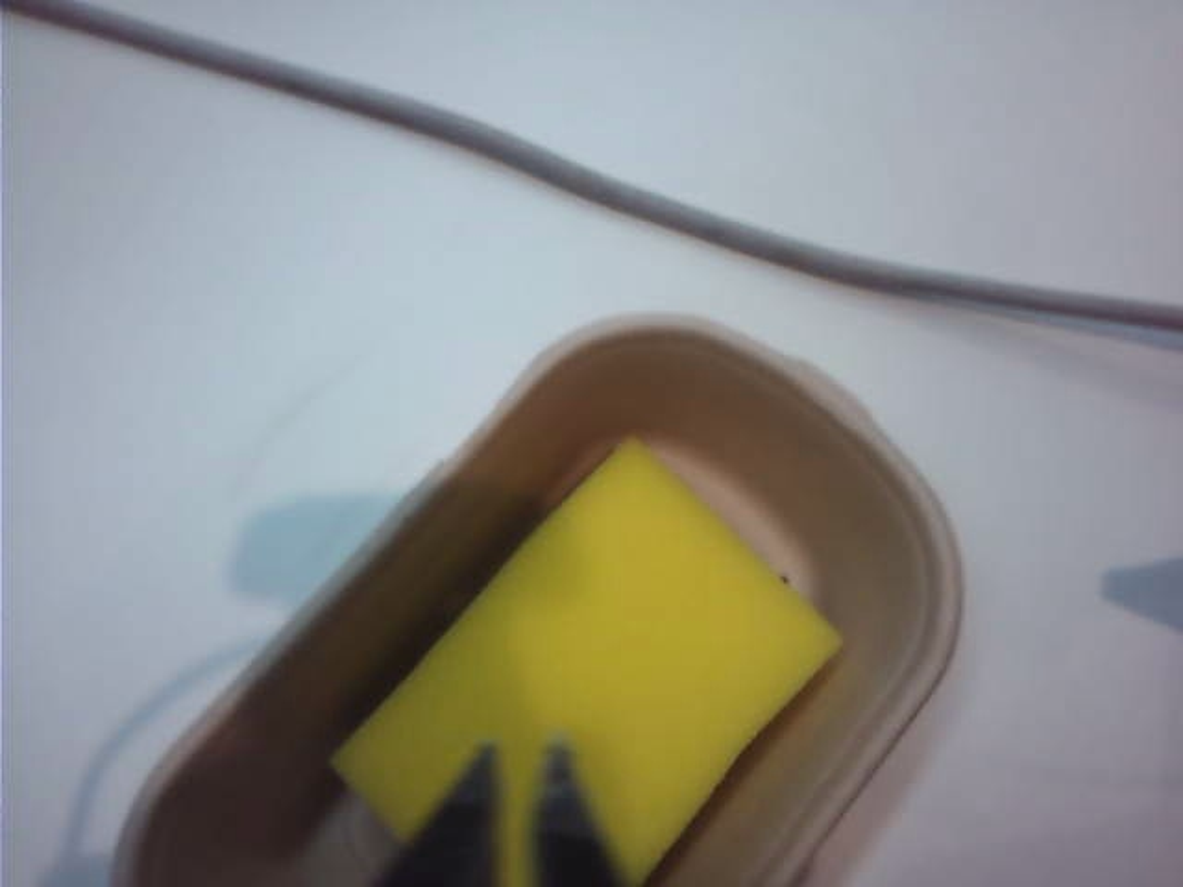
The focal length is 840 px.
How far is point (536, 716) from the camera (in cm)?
19.0
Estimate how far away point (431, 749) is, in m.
0.187
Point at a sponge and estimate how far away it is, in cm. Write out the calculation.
Location: (634, 636)
Edges: (475, 599), (702, 801)
Size in pixels = sqrt((702 - 475)^2 + (801 - 599)^2) = 304 px
Physical size ≈ 6.8 cm
Distance = focal length * physical size / size in pixels = 840 * 6.8 / 304 = 18.8 cm
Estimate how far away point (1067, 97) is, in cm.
26.6
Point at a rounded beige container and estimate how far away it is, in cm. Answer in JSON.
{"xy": [244, 804], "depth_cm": 19.1}
